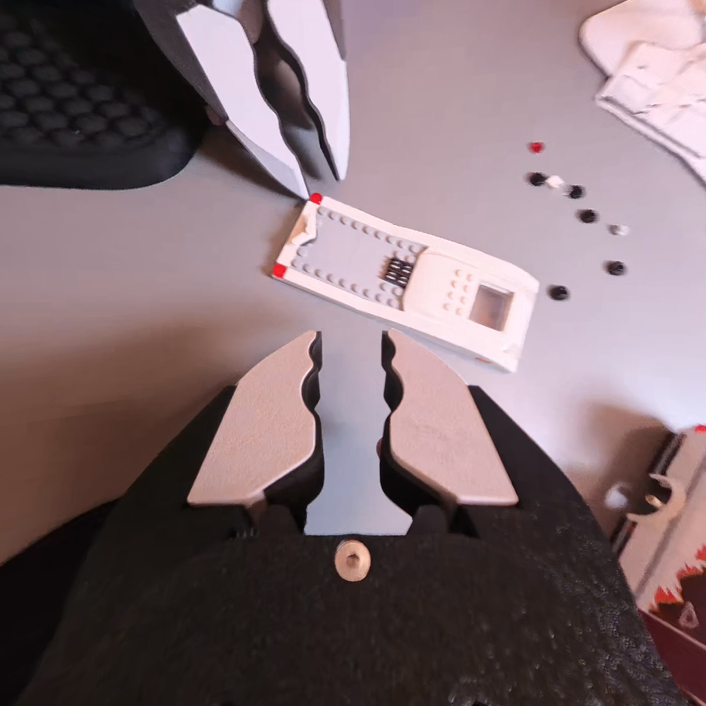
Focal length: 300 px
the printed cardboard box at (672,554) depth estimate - 14.2 centimetres
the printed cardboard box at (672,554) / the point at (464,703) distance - 18.3 centimetres
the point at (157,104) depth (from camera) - 18.5 centimetres
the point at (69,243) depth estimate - 18.1 centimetres
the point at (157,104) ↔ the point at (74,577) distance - 26.0 centimetres
